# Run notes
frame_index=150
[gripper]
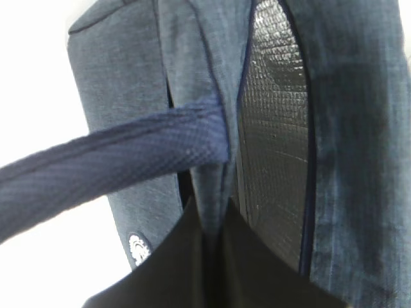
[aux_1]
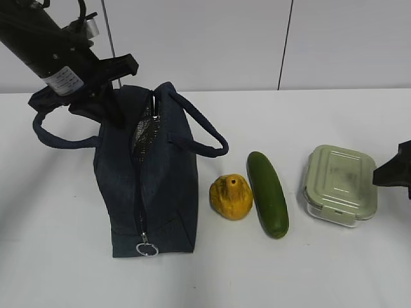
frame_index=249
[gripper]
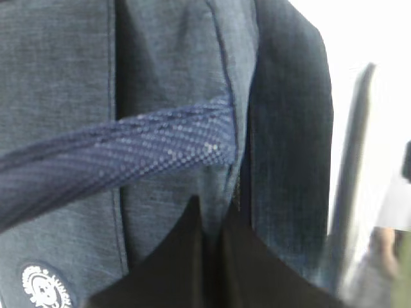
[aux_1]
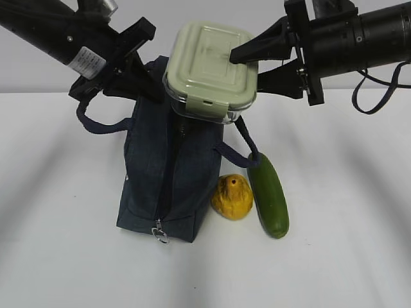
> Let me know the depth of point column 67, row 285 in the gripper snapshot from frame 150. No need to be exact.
Its depth is about 294 millimeters.
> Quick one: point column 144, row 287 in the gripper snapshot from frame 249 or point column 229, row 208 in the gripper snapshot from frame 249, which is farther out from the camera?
The more distant is point column 229, row 208 in the gripper snapshot from frame 249.
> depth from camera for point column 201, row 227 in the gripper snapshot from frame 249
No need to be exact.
I'd estimate 97 millimeters.
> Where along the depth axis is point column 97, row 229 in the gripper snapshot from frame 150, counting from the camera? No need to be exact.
295 millimeters, roughly.
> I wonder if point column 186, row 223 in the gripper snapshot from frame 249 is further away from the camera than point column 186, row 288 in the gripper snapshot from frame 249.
Yes.
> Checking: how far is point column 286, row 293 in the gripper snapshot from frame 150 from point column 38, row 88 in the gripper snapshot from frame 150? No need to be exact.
Looks like 252 millimeters.
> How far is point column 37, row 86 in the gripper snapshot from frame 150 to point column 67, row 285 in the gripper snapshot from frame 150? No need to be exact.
It's about 181 millimeters.
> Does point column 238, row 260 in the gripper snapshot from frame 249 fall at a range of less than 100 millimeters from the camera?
Yes.
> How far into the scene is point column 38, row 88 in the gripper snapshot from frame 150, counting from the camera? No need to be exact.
Approximately 253 millimeters.
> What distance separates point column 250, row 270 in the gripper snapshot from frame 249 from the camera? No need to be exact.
The camera is 71 millimeters from point column 250, row 270 in the gripper snapshot from frame 249.
